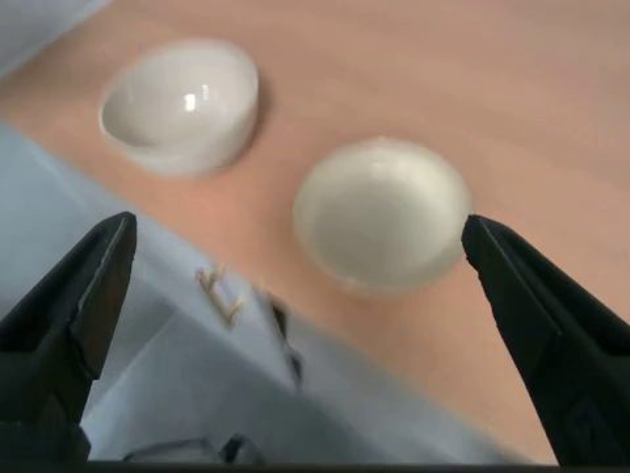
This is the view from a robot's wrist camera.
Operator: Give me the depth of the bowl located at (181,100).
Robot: 462 mm.
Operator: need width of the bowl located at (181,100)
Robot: 149 mm.
